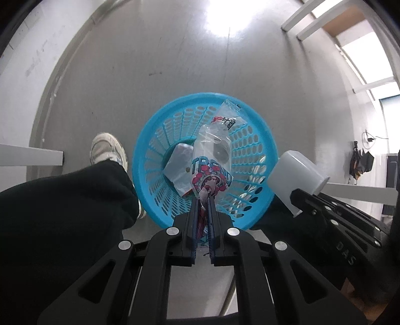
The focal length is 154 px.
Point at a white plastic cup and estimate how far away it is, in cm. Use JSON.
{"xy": [295, 174], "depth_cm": 13.7}
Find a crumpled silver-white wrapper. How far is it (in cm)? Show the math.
Pixel: (179, 170)
Edges: (177, 192), (178, 143)
Size in pixels = √((178 − 177)² + (192 − 143)²) = 49 px
Physical size ≈ 13.9 cm
Distance from the camera = focal length × physical size ÷ size in pixels = 154 × 13.9 ÷ 49 = 43.7 cm
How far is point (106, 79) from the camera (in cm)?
41.1
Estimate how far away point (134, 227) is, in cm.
43.4
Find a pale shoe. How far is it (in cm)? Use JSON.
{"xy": [107, 150], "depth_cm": 36.0}
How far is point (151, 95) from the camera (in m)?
0.453
